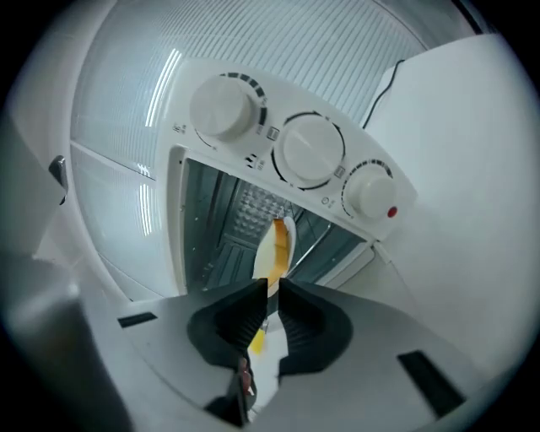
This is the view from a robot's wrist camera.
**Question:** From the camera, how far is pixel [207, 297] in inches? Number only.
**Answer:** 2.5

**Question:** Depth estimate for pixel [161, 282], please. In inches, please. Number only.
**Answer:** 31.5

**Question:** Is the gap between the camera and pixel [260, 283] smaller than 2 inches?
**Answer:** no

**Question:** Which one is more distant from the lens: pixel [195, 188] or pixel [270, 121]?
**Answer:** pixel [195, 188]

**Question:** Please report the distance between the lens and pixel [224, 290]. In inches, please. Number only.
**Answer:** 2.9

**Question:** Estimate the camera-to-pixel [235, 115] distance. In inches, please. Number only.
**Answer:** 2.4

